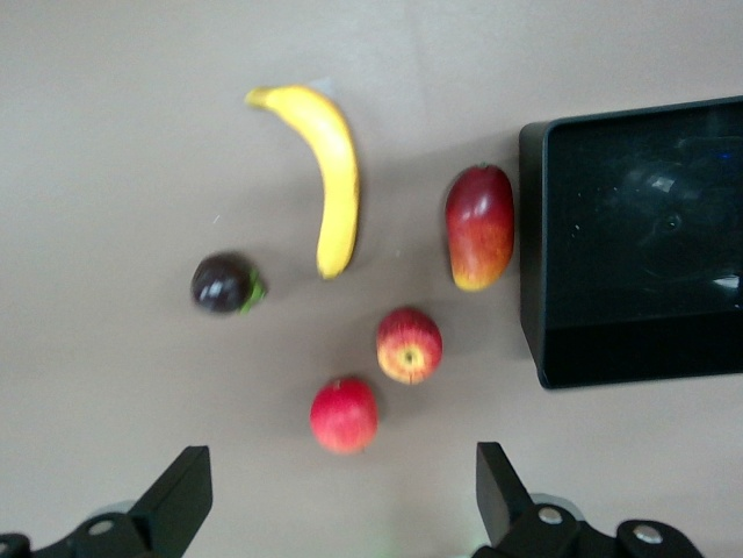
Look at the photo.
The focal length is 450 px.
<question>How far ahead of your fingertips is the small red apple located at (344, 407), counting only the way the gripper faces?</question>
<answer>31.0 centimeters</answer>
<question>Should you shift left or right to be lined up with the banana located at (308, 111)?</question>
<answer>left</answer>
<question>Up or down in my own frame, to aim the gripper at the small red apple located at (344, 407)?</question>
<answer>down</answer>
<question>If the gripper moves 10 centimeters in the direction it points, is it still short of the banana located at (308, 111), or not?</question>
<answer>yep</answer>
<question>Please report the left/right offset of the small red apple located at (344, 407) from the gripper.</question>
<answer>left: 2.3 centimeters</answer>
